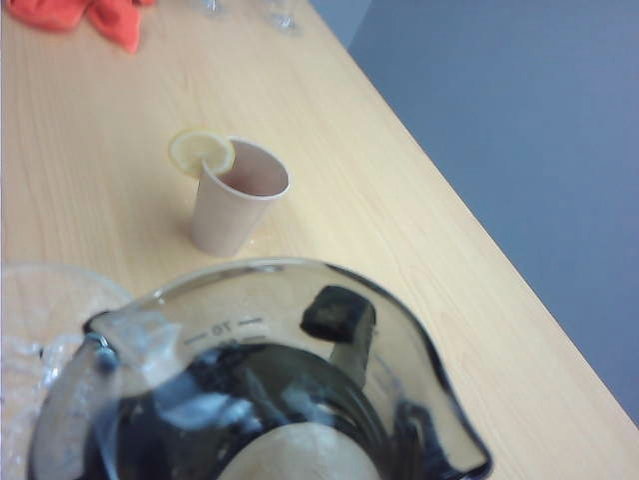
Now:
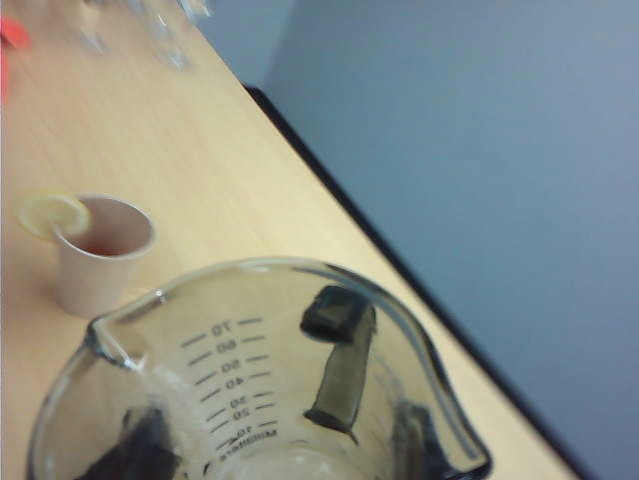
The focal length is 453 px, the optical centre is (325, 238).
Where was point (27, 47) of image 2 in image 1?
[152, 2]
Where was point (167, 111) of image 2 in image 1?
[277, 71]
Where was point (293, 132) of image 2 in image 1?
hidden
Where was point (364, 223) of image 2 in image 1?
hidden
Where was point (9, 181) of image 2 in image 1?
[143, 125]
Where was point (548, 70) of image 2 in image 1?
out of view
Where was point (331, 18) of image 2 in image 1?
out of view
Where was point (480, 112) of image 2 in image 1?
[588, 91]
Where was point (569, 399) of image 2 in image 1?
out of view
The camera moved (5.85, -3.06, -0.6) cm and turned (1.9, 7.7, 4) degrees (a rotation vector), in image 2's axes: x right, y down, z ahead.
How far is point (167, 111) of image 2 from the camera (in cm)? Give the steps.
Same point in image 1: (277, 71)
Lens distortion: small
Without the rotation = (277, 71) rotated by (-1.9, -7.7, -4) degrees = (204, 90)
Shift in x = 204 − 167 = 37 px
Pixels from centre = 204 − 325 = -121 px
Depth = (focal length × move right − pixels from centre × move ahead) / shift = (453 × 5.85 − (-121) × (-0.6)) / 37 = (2650.05 − 72.6) / 37 = 2577.45 / 37 = 69.7 cm
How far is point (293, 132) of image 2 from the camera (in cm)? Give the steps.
Same point in image 1: hidden, so can't triangulate
Estimated depth ≈ 214.9 cm
